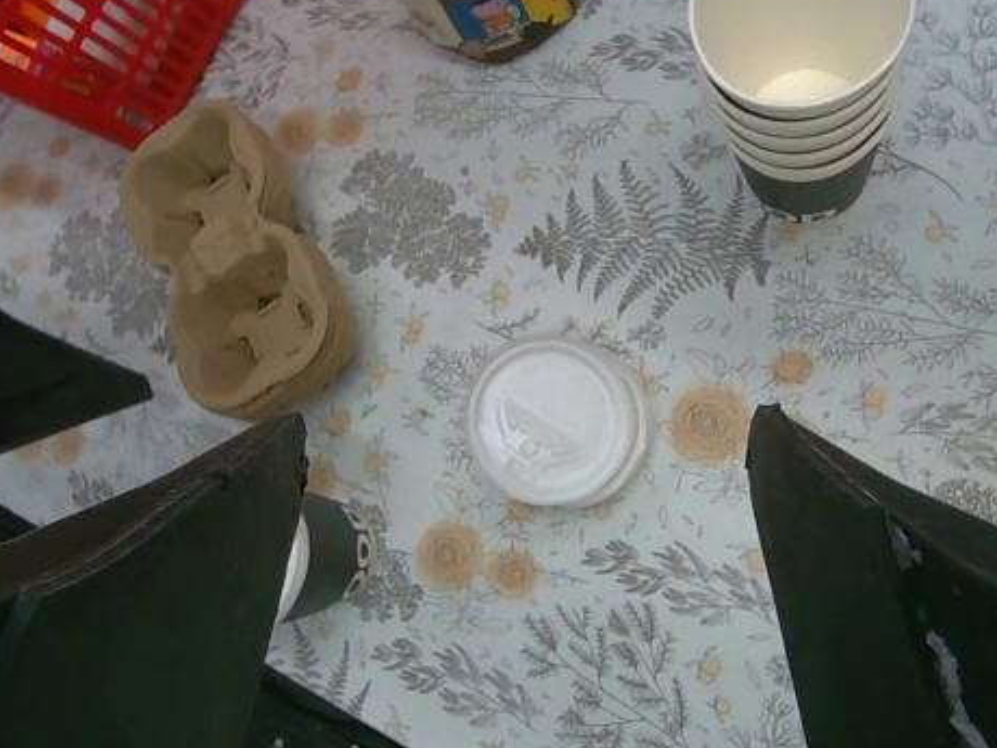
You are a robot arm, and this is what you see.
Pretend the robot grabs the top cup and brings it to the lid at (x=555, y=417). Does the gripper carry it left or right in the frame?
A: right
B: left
B
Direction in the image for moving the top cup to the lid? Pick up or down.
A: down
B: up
A
